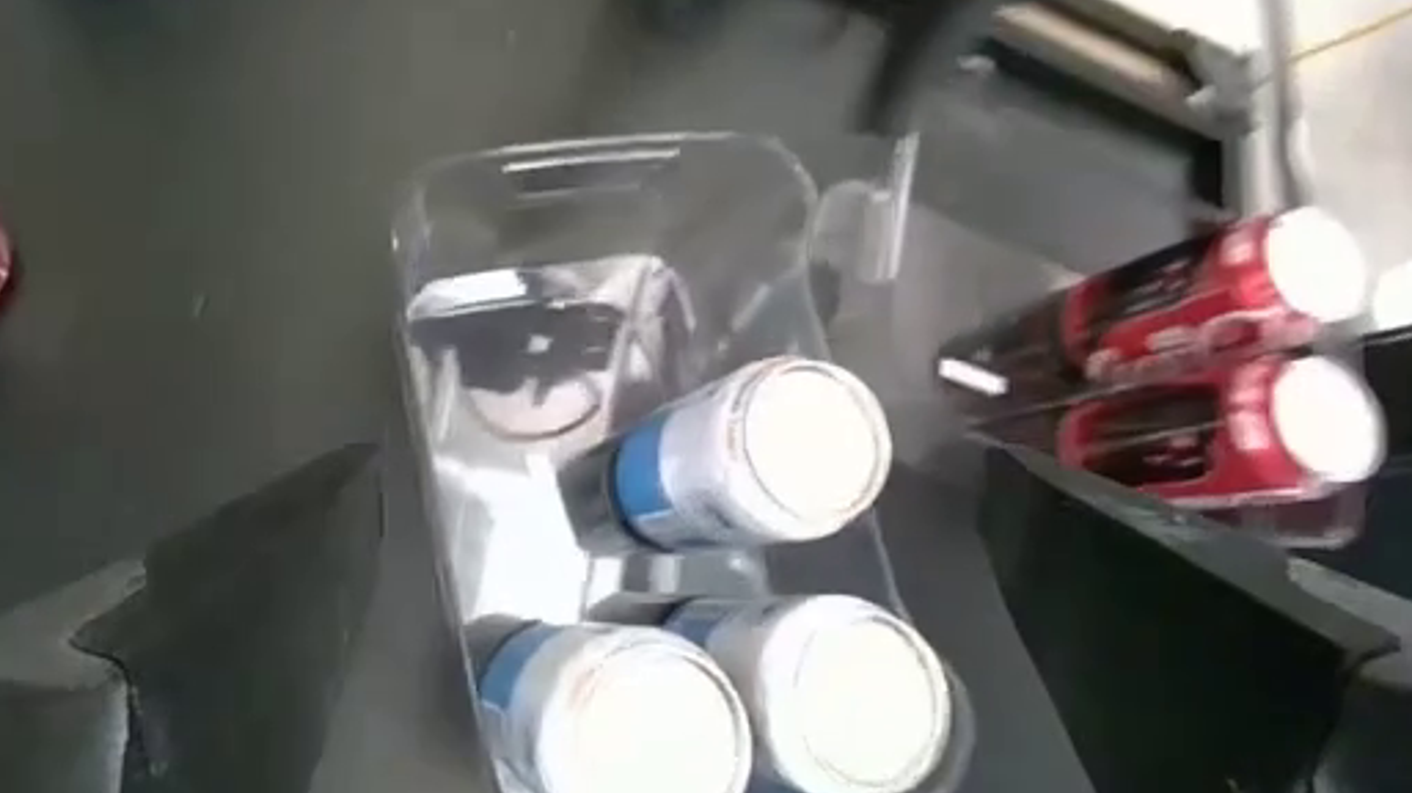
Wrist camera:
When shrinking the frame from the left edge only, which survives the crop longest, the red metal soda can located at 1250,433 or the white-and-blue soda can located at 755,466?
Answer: The red metal soda can
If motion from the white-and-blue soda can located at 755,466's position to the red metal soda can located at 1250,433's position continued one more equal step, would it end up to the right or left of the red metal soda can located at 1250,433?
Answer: Right
